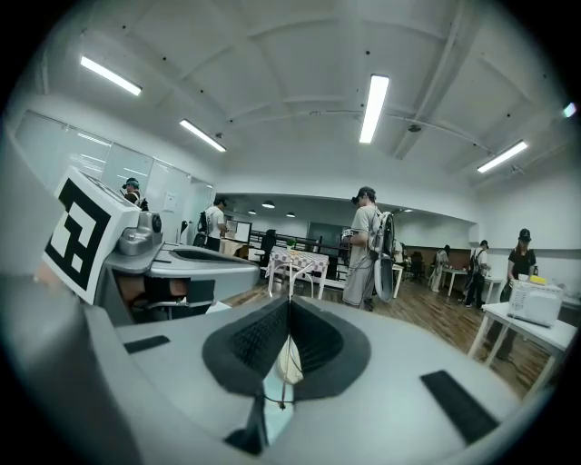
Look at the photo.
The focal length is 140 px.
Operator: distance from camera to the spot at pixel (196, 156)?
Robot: Approx. 317.5cm
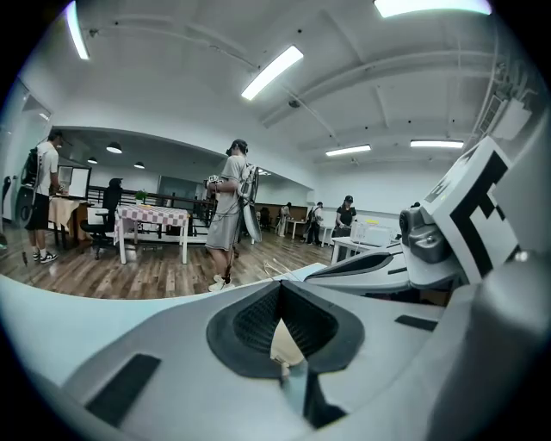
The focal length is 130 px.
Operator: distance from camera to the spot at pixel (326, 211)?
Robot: Approx. 456.9cm
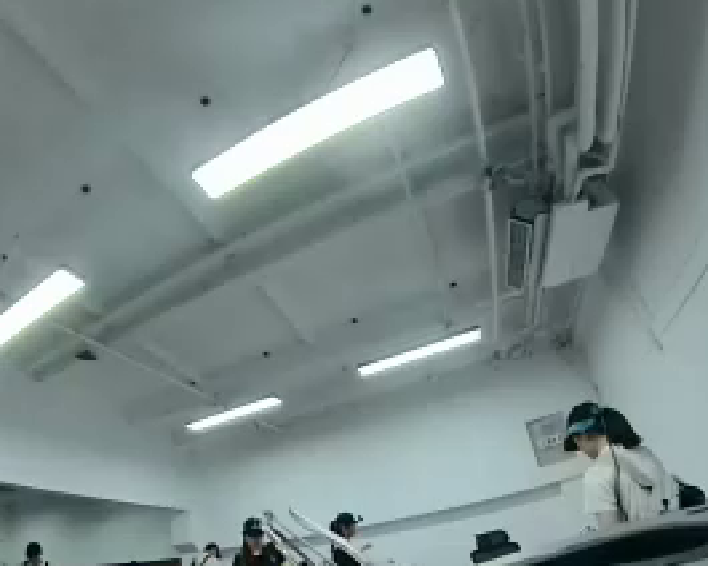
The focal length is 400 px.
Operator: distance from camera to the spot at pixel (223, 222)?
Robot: Approx. 295.6cm
